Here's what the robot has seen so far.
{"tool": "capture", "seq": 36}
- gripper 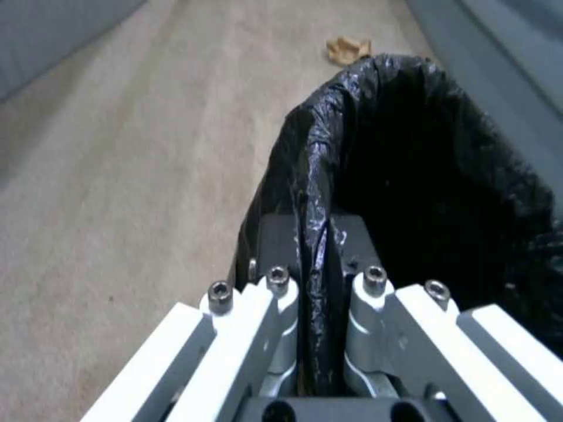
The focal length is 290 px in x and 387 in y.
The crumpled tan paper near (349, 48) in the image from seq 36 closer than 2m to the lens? Yes.
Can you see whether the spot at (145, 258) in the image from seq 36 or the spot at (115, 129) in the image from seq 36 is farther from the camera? The spot at (115, 129) in the image from seq 36.
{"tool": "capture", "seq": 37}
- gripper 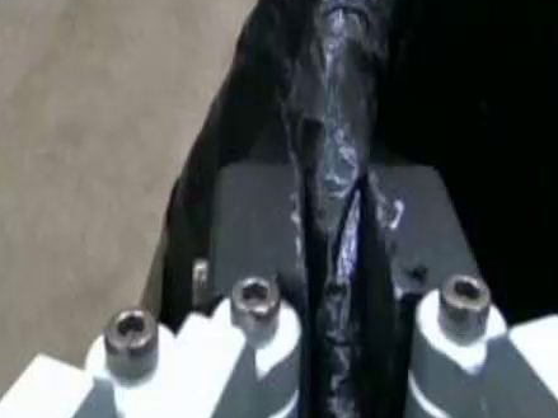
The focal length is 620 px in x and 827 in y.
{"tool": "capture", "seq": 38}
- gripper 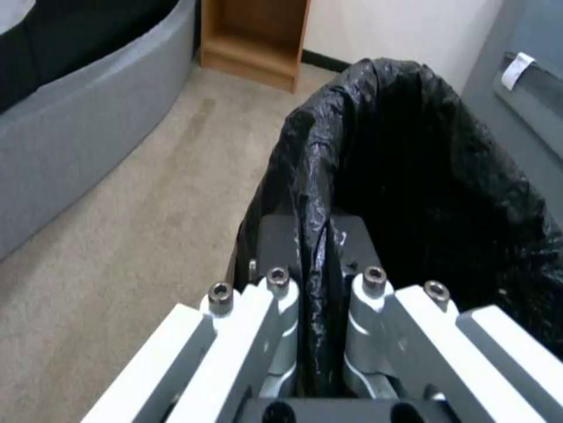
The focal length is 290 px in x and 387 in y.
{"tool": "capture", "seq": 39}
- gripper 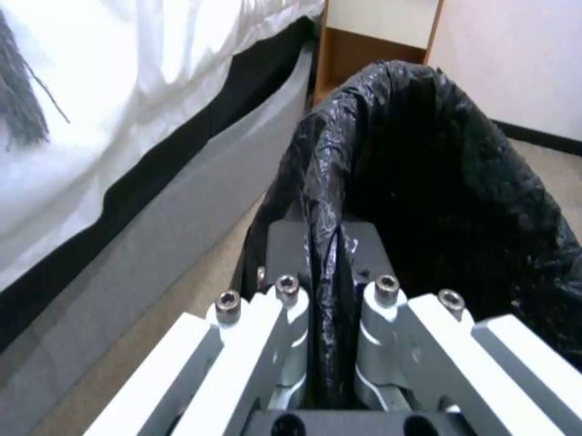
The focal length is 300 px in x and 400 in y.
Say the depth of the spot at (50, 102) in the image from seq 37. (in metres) About 0.732m.
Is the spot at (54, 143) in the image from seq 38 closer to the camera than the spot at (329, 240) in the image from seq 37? No.
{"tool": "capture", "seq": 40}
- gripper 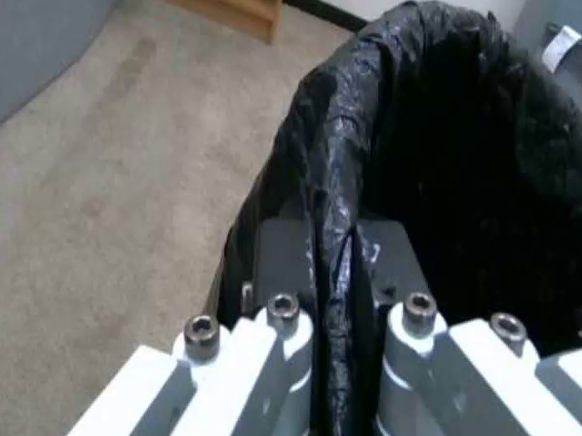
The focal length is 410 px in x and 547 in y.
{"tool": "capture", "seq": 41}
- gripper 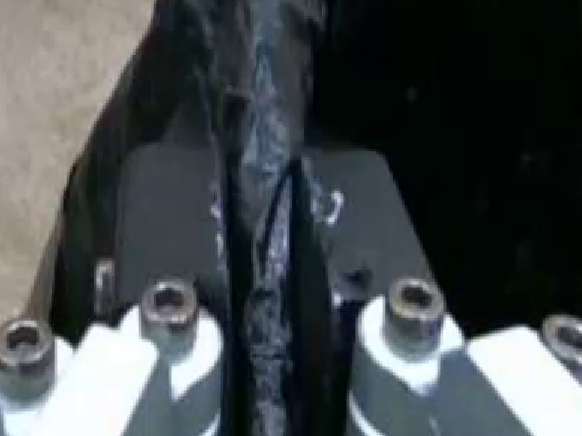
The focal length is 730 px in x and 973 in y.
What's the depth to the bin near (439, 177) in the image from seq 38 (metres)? About 0.201m.
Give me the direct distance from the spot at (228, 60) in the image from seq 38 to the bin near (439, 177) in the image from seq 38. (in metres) About 1.101m.
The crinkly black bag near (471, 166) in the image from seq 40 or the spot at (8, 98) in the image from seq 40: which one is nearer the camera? The crinkly black bag near (471, 166) in the image from seq 40.
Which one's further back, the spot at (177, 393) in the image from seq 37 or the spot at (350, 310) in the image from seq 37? The spot at (350, 310) in the image from seq 37.
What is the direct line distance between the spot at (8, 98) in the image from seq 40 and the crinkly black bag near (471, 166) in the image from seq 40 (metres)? About 0.734m.
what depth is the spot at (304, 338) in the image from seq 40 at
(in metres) About 0.079m.
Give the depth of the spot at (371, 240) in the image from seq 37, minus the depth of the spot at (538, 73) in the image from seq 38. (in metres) -0.850m.
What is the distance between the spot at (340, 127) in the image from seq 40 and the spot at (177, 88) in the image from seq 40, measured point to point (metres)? About 0.853m.
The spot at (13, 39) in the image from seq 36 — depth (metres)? About 0.593m.
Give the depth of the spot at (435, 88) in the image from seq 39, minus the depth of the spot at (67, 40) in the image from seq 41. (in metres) -0.676m.
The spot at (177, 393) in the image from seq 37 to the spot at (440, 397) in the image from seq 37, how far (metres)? About 0.033m.
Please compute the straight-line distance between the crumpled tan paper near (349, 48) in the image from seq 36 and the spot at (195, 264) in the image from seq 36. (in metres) About 0.811m.
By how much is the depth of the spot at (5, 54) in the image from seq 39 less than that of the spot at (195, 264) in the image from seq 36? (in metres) 0.313m.
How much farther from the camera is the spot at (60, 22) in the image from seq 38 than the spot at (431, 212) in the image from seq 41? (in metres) 0.239m.
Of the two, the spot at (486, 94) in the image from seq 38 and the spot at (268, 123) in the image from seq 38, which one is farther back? The spot at (486, 94) in the image from seq 38.
